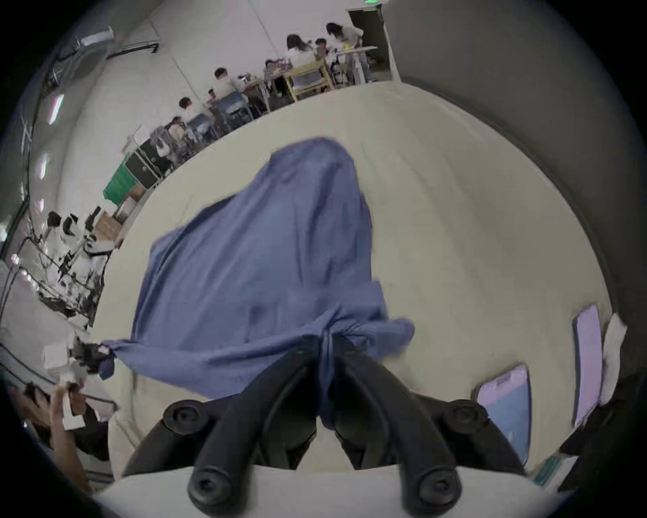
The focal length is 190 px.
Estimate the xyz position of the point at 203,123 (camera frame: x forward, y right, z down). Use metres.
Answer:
(2.316, -2.055, -2.327)

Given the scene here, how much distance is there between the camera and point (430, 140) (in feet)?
1.088

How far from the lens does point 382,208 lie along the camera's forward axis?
27.5cm

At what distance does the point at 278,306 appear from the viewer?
23.5cm

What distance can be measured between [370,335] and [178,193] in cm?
97.4

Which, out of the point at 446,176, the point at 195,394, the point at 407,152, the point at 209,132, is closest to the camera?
the point at 195,394

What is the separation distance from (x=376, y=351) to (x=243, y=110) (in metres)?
3.390

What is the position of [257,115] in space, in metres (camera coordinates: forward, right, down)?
(2.570, -1.135, -2.473)

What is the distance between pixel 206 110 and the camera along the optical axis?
2.205 meters

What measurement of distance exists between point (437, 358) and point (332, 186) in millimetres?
293

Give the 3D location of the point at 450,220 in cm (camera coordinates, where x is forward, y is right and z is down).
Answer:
(22.9, 17.9, -5.6)

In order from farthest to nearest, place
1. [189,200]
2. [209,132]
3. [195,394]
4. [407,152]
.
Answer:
[209,132], [189,200], [407,152], [195,394]

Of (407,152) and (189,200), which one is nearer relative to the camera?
(407,152)

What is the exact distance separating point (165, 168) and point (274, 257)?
605.0 centimetres

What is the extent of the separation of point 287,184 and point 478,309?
368mm

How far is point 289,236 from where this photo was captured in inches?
11.05

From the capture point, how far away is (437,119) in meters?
0.375

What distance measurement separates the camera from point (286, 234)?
0.284m

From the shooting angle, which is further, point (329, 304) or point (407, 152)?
point (407, 152)

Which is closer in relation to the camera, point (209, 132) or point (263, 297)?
point (263, 297)

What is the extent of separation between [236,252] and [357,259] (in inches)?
8.04

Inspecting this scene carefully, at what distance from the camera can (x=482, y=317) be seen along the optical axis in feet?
0.523

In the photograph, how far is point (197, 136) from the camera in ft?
8.579
